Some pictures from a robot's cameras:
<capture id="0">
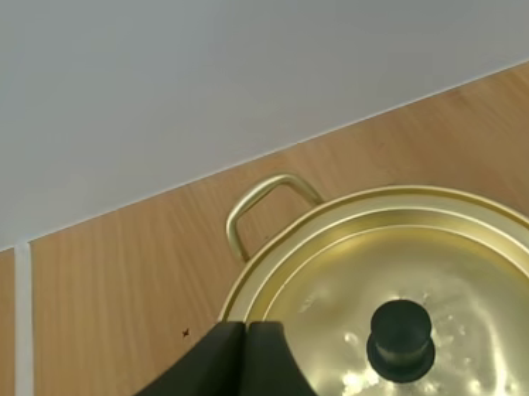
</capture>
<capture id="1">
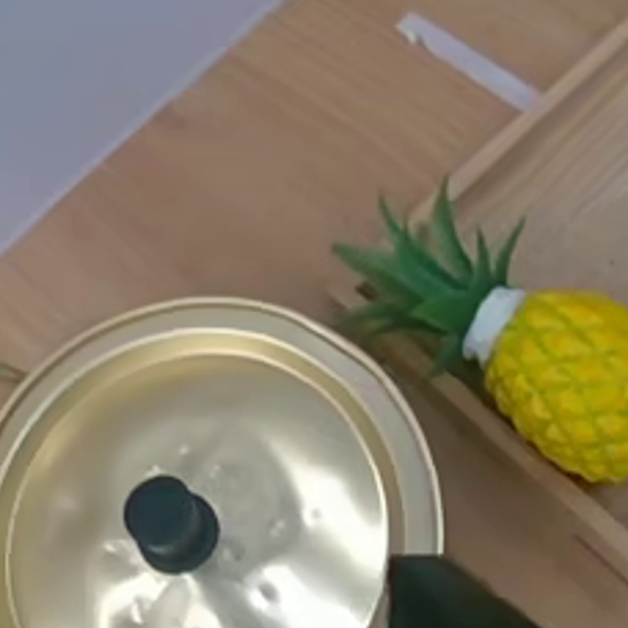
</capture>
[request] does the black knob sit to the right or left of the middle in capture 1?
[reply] Left
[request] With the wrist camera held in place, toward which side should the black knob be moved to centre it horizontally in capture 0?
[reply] Left
